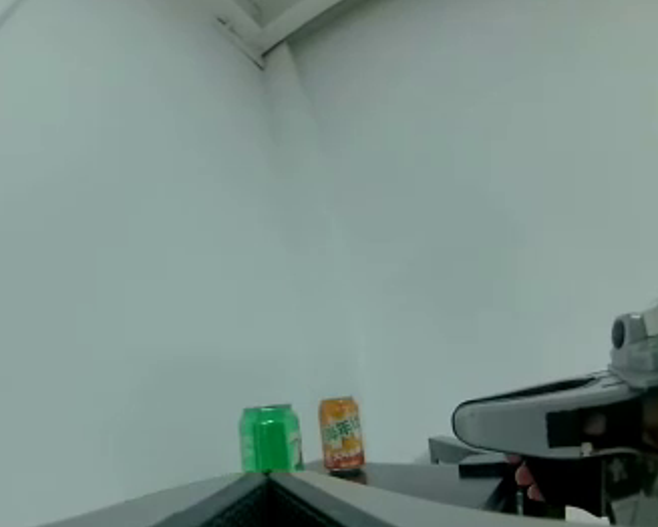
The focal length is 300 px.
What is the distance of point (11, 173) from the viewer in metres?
0.30

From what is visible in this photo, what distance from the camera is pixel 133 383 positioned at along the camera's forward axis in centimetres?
37.4

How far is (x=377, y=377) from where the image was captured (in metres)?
0.78

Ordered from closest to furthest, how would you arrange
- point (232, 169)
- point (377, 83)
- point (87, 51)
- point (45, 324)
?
point (45, 324) < point (87, 51) < point (232, 169) < point (377, 83)

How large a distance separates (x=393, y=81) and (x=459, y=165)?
1.456 feet

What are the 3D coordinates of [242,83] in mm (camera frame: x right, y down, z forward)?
(-309, -725, 1107)

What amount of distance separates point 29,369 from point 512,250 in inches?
39.97

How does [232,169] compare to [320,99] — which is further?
[320,99]

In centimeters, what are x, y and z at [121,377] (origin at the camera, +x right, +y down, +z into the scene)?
(-30.6, 16.6, 36.1)

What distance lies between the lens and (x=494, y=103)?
91.7 cm

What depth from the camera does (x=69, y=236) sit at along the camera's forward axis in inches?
14.34

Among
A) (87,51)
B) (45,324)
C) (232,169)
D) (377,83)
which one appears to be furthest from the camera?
(377,83)

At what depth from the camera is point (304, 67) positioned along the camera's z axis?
4.229ft

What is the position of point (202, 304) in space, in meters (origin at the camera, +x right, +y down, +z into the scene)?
(-0.249, 0.078, 0.558)

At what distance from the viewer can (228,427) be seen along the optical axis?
49.9 cm

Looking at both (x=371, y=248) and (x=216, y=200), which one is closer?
(x=216, y=200)

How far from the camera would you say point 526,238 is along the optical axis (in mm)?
770

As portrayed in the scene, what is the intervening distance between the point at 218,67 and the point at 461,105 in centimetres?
83.9

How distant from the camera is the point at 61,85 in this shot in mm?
422

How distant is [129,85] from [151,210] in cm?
35.4

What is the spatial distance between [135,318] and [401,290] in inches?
26.00

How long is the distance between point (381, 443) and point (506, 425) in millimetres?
696

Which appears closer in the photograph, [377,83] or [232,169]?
[232,169]
